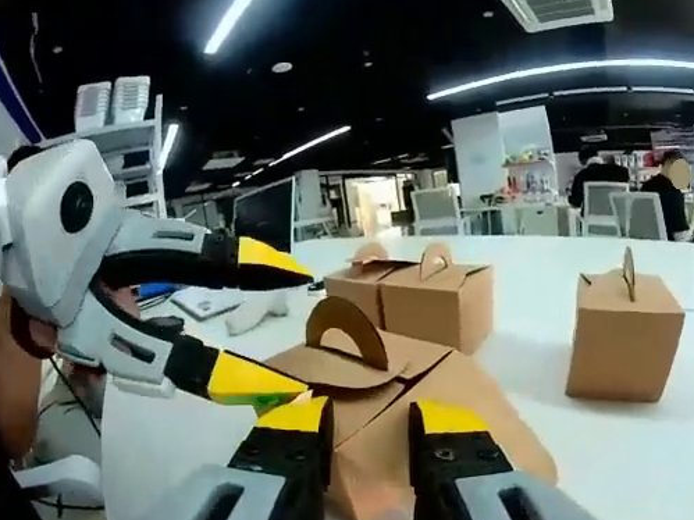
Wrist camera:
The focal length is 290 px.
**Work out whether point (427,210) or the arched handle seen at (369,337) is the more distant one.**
That would be point (427,210).

